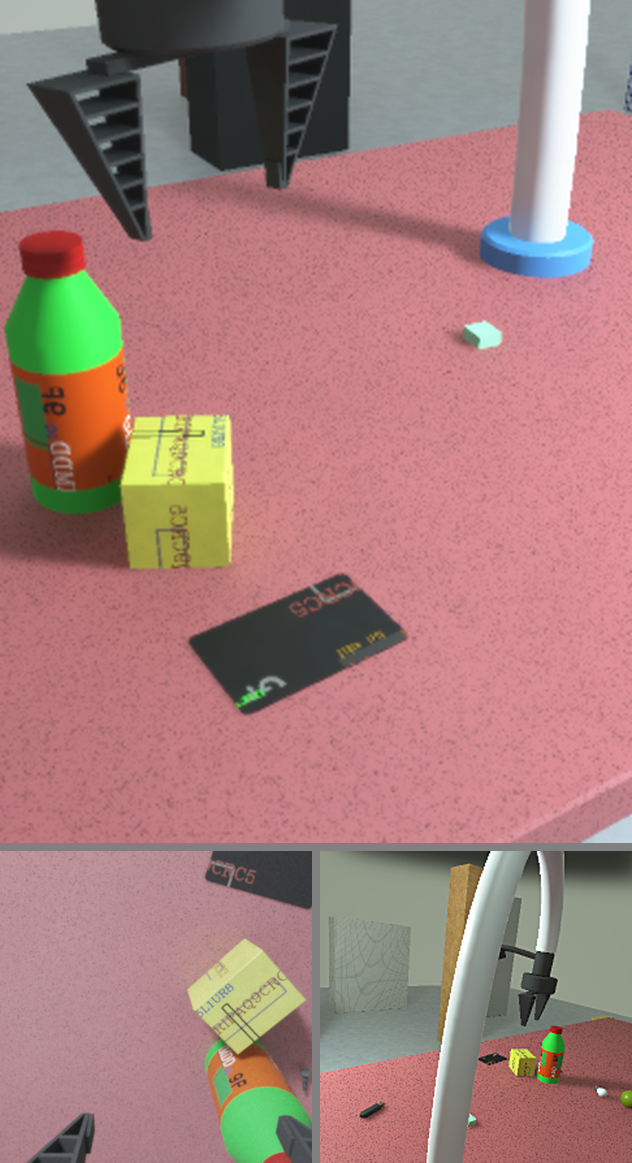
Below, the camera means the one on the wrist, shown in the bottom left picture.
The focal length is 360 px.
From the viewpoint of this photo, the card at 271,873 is 27 centimetres away.
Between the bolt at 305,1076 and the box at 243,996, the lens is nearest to the box.
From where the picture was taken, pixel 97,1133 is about 35 centimetres away.
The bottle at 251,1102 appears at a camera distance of 23 centimetres.
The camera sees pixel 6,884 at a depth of 28 centimetres.
